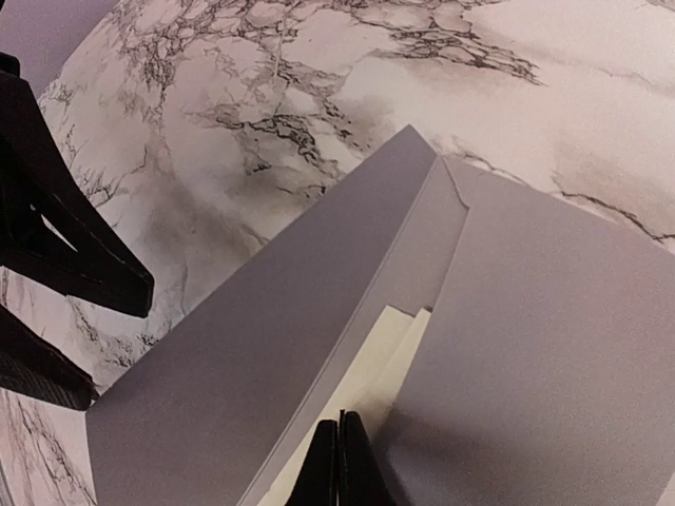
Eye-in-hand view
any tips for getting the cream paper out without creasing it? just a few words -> slide it out gently, keeping it flat
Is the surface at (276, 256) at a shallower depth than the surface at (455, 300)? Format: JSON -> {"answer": false}
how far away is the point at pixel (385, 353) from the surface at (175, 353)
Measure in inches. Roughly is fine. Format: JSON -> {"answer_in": 3}
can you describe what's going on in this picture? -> a grey paper folder or envelope lies open on a pale surface with dark marble-style veins, with some cream paper tucked inside. black gripper parts reach in from the left and from the bottom of the view.
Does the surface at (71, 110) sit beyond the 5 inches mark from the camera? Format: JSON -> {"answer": true}
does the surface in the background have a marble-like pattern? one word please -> yes
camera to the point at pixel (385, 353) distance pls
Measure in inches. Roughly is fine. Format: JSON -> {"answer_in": 4}
